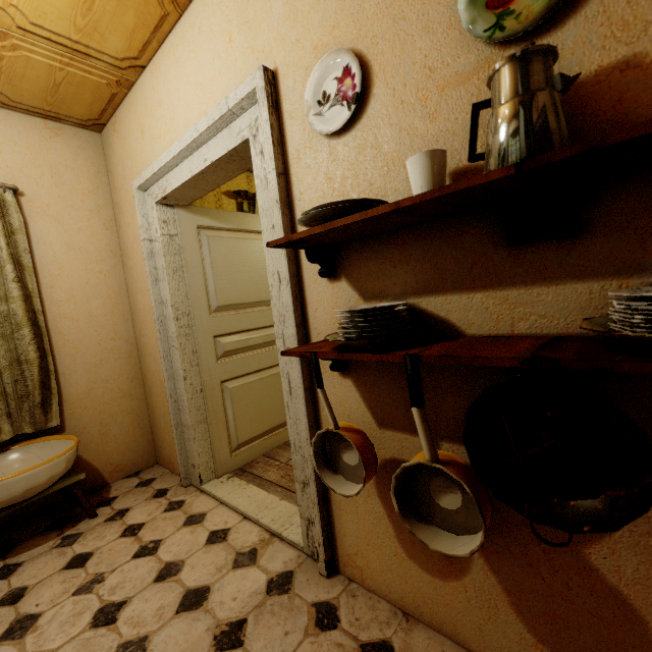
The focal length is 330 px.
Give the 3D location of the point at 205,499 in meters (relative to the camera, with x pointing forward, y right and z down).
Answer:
(2.33, -0.86, 1.24)

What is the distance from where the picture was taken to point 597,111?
0.76m

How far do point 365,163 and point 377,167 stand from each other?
0.06 m

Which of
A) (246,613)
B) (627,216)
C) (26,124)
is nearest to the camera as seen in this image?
(627,216)

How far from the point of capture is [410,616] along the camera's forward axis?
4.35ft

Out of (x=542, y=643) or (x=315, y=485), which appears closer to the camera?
(x=542, y=643)

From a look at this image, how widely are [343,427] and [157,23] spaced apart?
2.34 m

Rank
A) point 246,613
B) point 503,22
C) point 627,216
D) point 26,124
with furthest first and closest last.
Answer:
point 26,124 → point 246,613 → point 503,22 → point 627,216

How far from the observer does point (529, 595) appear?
40.0 inches

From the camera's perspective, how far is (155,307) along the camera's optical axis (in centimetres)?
239

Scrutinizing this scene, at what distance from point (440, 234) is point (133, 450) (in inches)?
121

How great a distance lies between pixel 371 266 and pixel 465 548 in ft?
3.03

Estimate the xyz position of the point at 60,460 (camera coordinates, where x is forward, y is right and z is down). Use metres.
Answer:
(2.01, -1.63, 0.83)

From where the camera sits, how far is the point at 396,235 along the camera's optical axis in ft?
3.72

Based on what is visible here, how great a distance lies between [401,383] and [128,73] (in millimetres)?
2609

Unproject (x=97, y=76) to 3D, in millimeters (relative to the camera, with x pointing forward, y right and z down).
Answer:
(2129, -1494, -1627)

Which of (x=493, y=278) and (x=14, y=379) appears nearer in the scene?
(x=493, y=278)

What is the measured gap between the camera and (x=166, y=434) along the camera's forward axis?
276 cm

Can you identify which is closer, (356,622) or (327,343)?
(327,343)

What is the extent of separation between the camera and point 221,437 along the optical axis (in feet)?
8.41

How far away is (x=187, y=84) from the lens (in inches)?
71.7

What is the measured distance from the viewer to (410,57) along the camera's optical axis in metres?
1.02

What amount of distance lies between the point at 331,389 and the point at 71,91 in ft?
8.86
